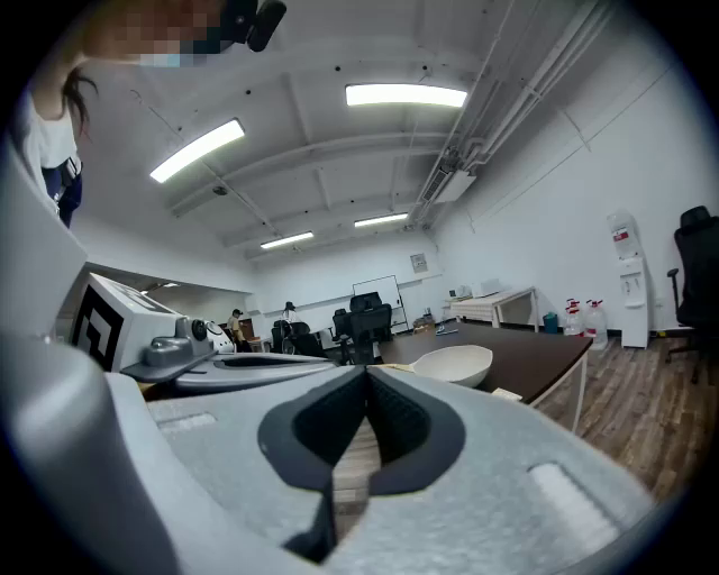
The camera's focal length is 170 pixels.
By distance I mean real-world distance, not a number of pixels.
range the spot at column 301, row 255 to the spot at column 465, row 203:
4.90 metres
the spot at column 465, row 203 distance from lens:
3.63 metres
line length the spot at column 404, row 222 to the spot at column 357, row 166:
2.80 metres
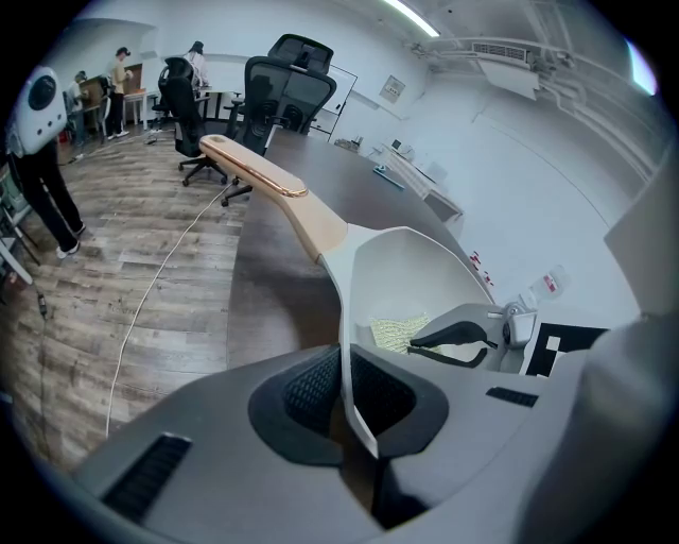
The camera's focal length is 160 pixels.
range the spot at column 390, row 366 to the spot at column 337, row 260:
0.08 metres
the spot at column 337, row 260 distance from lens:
0.13 metres
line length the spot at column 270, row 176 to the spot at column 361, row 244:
0.11 metres
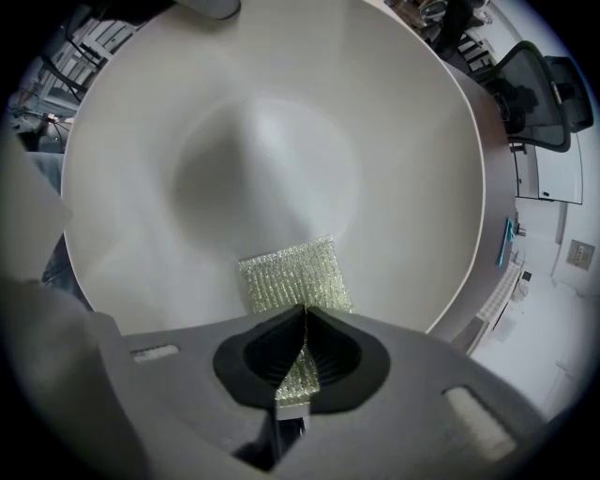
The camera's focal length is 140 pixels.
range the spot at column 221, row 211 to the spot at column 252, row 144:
0.06 metres
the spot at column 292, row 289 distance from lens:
0.12 metres
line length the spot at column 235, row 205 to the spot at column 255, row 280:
0.07 metres
